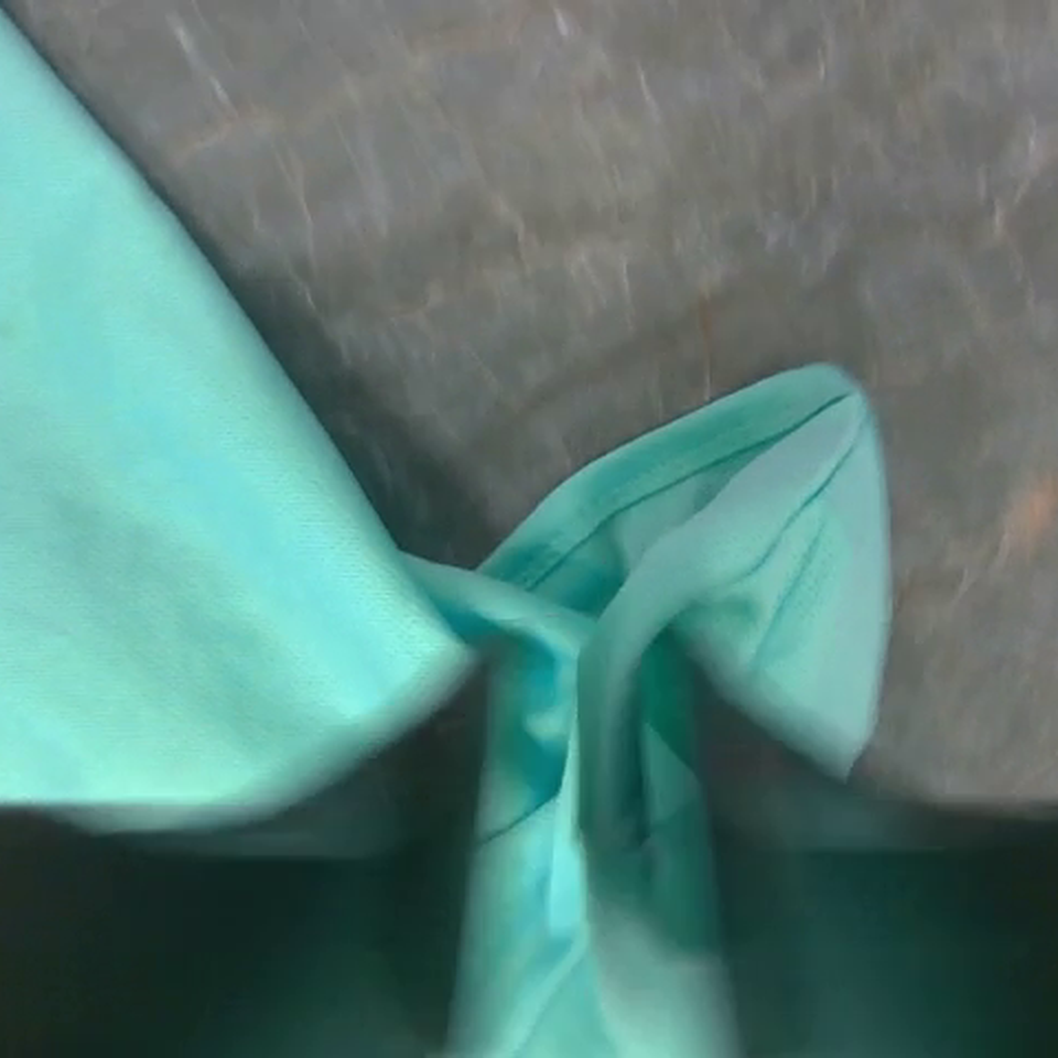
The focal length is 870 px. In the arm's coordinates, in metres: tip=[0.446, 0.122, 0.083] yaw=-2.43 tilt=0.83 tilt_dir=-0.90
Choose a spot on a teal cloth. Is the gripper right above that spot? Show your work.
Teal cloth: at (168, 618)
Where the gripper would land: (585, 623)
Offset right in the image ≈ -0.096 m
Offset up in the image ≈ 0.000 m
Image right, in the arm's axes = (cos(yaw), sin(yaw)) = (cos(-2.43), sin(-2.43)) = (-0.757, -0.653)
Image up, in the arm's axes = (-sin(yaw), cos(yaw)) = (0.653, -0.757)
Move = offset right × image right + offset up × image up = -0.096 × (-0.757, -0.653) + 0.000 × (0.653, -0.757) = (0.073, 0.063) m
New position = tip + move = (0.446, 0.122) + (0.073, 0.063) = (0.519, 0.185) m
Length of the move = √(0.073² + 0.063²) = 0.096 m
Lined up (within 0.02 m)? 0.096 ≥ 0.02, so no
